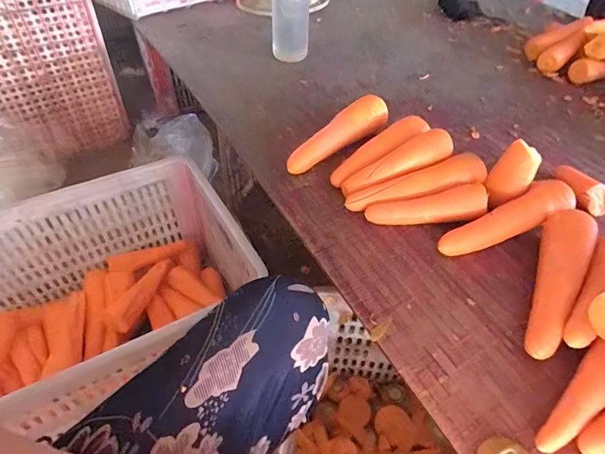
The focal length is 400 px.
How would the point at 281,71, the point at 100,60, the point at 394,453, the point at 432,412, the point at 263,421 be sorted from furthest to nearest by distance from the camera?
1. the point at 100,60
2. the point at 281,71
3. the point at 394,453
4. the point at 432,412
5. the point at 263,421

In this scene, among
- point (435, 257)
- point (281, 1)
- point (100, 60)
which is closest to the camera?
point (435, 257)

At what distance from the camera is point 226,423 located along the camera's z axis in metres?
0.347

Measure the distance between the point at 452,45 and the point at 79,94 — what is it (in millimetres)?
998

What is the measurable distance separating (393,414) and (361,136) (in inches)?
19.38

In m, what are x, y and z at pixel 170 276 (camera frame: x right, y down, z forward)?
(-0.276, 0.105, 0.832)

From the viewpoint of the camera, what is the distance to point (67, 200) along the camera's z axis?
0.691 m

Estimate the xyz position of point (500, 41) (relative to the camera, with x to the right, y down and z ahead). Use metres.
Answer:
(0.502, -0.470, 1.007)

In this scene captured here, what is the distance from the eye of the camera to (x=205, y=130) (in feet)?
3.584

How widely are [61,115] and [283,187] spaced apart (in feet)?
2.753

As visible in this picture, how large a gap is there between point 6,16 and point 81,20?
157 mm

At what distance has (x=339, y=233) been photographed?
1.820 feet

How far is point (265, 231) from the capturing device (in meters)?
1.065

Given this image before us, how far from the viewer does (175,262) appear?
85.0 centimetres

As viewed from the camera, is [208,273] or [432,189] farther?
[208,273]

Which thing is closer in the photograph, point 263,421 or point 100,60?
point 263,421

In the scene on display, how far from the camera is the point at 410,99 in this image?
0.789 metres

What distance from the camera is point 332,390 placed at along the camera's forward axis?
72.9 centimetres

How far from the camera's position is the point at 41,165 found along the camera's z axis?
105.9cm

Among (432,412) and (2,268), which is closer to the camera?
(432,412)

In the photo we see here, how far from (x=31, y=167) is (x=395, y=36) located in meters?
1.034

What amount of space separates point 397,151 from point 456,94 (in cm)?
36.2

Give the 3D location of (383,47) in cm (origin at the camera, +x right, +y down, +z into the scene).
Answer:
(22.4, -49.9, 110.0)
